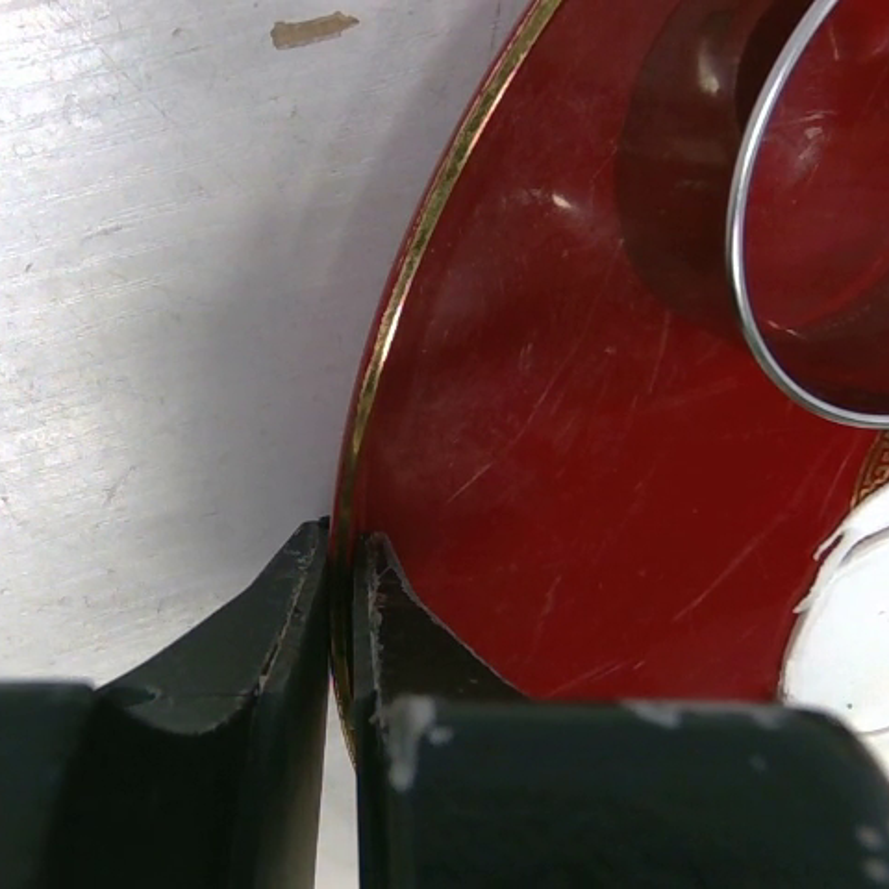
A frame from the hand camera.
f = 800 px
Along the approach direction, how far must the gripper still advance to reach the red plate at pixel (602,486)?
Still 11 mm.
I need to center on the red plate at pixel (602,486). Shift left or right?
The answer is right.
